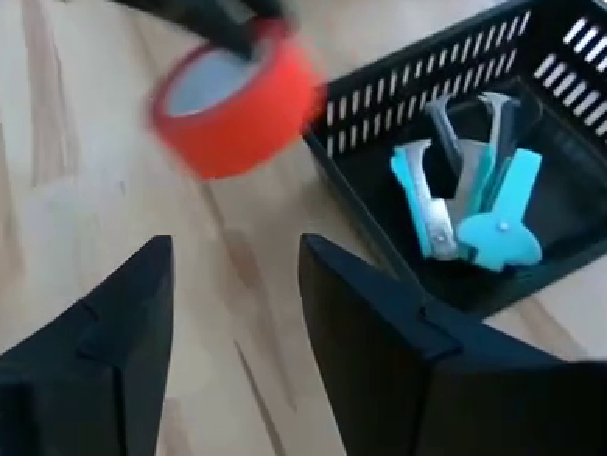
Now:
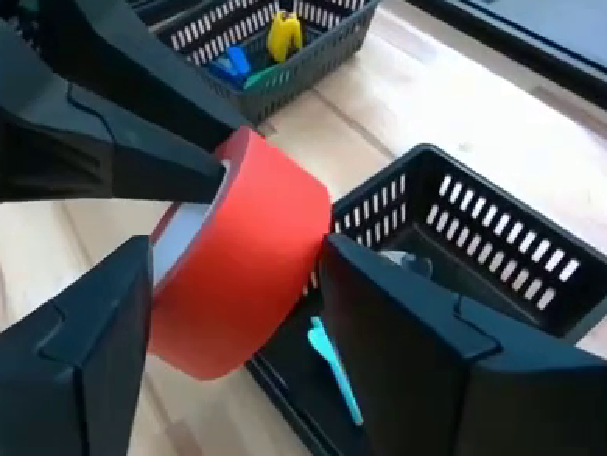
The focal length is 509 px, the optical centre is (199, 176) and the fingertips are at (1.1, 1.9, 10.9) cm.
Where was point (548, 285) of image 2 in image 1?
out of view
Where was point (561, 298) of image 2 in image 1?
out of view
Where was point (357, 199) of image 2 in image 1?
[458, 35]
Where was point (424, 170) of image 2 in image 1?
[553, 10]
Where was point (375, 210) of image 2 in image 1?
[475, 53]
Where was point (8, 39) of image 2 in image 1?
out of view
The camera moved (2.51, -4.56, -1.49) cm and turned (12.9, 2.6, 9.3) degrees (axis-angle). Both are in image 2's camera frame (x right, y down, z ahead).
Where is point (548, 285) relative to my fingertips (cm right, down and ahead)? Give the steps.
Same point in image 1: out of view, so can't triangulate
Estimated depth ≈ 24.5 cm
Right of the camera ≈ 17.0 cm
Down from the camera ≈ 5.3 cm
From the fingertips = (right, down, depth) - fingertips = (17.0, 5.3, 24.5) - (1.1, 1.9, 10.9) = (15.9, 3.4, 13.6) cm
Between the fingers? no
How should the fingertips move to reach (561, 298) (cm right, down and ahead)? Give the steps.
Same point in image 1: out of view, so can't triangulate
Estimated depth ≈ 24.1 cm
Right of the camera ≈ 17.3 cm
Down from the camera ≈ 5.8 cm
From the fingertips = (right, down, depth) - fingertips = (17.3, 5.8, 24.1) - (1.1, 1.9, 10.9) = (16.2, 3.9, 13.2) cm
Between the fingers? no
